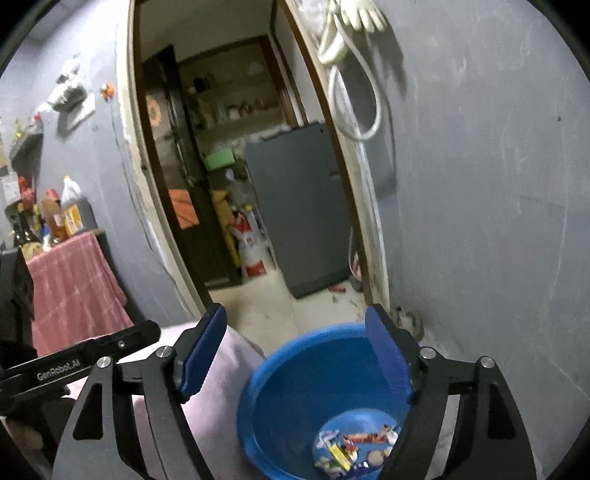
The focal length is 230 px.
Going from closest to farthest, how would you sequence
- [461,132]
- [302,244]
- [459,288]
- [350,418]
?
[461,132] → [350,418] → [459,288] → [302,244]

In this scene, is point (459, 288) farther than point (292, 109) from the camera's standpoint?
No

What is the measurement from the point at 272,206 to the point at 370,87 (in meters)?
0.683

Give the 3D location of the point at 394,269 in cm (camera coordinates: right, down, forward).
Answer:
(39.9, 9.1, 82.6)

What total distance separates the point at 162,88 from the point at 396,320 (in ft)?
6.700

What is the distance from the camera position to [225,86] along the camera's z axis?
63.17 inches

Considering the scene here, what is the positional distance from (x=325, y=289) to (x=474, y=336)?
0.875 meters

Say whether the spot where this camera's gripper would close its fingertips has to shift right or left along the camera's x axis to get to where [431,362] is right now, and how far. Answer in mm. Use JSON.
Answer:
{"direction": "right", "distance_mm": 51}

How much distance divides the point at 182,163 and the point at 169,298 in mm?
1022

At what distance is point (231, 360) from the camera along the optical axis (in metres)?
0.280

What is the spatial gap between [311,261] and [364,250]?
387 mm

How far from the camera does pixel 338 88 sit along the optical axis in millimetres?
615

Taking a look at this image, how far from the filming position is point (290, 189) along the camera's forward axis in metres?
1.055

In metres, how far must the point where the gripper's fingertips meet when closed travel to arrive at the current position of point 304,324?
0.965

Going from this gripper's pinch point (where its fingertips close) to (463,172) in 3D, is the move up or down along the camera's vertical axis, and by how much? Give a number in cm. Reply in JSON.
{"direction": "up", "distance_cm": 20.5}

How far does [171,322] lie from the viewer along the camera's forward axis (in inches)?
30.24

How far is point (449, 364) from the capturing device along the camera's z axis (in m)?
0.062

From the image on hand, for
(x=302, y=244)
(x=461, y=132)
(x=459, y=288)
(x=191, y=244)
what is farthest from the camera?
(x=191, y=244)

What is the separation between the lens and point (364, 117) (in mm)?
633

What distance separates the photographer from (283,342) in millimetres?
955

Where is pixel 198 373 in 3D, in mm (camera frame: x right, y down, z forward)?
(-40, 54, 79)

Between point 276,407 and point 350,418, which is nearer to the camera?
point 276,407

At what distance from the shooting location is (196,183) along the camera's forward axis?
4.622ft

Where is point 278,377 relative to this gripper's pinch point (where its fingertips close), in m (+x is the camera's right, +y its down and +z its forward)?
(-0.024, 0.178, 0.198)

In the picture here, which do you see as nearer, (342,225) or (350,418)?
(350,418)

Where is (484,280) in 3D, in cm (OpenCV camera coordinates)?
(46.7, 8.3, 40.1)

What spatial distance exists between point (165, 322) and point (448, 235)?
102.2 centimetres
